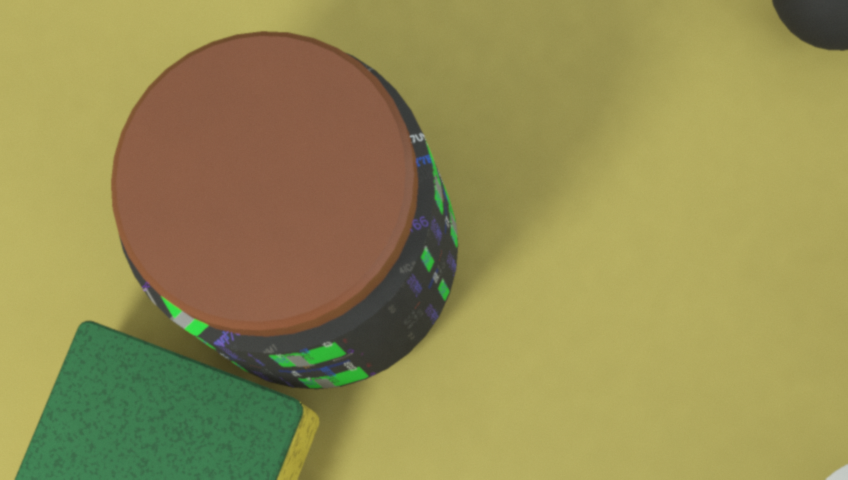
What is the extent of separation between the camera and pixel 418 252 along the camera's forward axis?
1.775 feet

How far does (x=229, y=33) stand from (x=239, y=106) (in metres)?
0.122

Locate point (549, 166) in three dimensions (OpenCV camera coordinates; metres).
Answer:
(0.040, -0.023, 0.631)

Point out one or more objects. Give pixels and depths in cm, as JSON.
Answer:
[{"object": "jar", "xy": [285, 209], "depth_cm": 52.7}]

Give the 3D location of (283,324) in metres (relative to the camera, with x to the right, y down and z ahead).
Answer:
(-0.037, 0.022, 0.522)

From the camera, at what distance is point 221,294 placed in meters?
0.524

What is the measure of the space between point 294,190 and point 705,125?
0.162 meters

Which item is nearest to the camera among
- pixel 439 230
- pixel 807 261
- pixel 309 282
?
pixel 309 282

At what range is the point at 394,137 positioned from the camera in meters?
0.528

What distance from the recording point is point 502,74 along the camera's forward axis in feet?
2.095

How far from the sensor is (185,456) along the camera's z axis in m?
0.586

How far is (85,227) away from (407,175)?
158 millimetres

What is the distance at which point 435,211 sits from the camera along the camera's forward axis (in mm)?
552

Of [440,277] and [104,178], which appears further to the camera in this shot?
[104,178]

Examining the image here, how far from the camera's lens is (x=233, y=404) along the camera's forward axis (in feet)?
1.929

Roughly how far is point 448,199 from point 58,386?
13.1cm

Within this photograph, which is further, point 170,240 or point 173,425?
point 173,425

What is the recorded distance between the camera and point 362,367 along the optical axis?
59.6 cm
